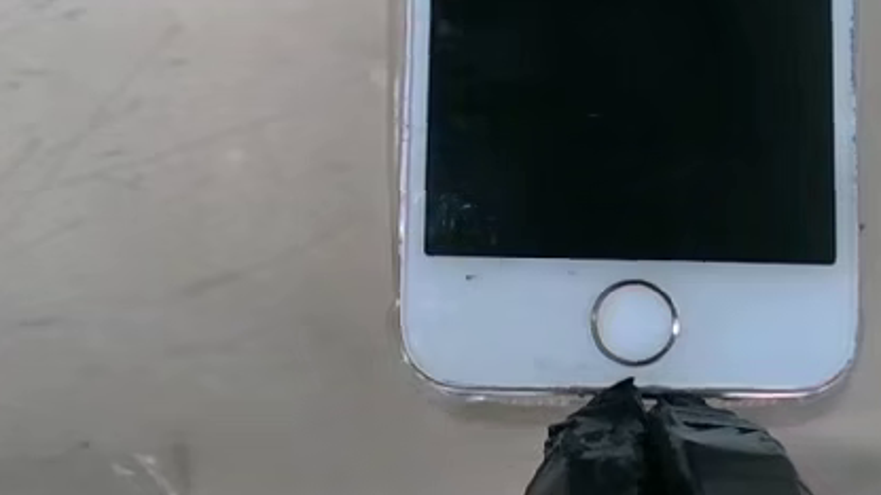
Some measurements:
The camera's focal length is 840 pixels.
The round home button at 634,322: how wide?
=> roughly 1.1 cm
